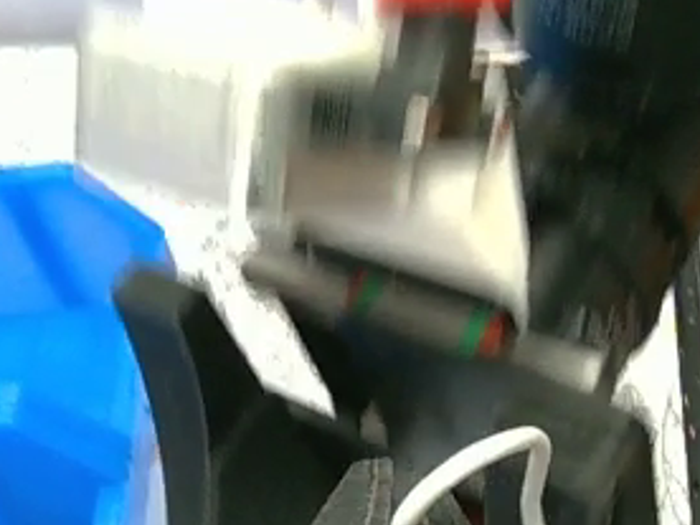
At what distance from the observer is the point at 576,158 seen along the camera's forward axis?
0.210 m

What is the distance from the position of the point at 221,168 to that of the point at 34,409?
13.19 inches

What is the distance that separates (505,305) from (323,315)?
0.039 metres

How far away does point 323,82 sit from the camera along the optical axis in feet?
0.448

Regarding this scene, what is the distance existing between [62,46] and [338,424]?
2.092 feet

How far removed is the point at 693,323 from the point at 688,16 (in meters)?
0.416

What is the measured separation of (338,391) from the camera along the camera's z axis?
22.1 centimetres

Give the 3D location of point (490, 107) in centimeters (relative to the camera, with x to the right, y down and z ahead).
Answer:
(2.3, -2.5, 16.2)

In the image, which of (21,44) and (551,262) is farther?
(21,44)

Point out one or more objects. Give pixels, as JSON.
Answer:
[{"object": "white cable", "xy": [488, 450]}]

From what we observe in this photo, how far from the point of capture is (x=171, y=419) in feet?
0.702

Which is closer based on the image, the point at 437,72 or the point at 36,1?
the point at 437,72

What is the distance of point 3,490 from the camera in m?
0.478

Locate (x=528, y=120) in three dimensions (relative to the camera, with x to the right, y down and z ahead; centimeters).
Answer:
(3.8, -2.9, 21.1)

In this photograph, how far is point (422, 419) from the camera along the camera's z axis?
19.7 centimetres

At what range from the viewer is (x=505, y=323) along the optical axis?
17.3cm

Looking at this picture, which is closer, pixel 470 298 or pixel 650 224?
pixel 470 298

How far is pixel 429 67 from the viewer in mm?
146
